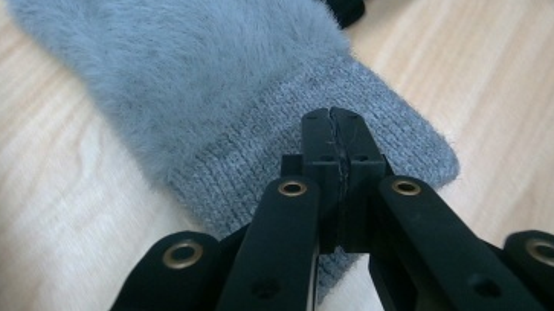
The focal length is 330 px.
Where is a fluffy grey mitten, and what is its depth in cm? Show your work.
Pixel: (202, 43)
Edges: (138, 160), (318, 2)
Size in pixels = √((318 − 138)² + (160 − 2)²) = 240 px
Real size ≈ 9.7 cm
Depth = focal length × real size ÷ size in pixels = 330 × 9.7 ÷ 240 = 13.3 cm
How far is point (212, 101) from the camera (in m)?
0.121
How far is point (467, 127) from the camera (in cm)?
15.1
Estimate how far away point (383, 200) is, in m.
0.072
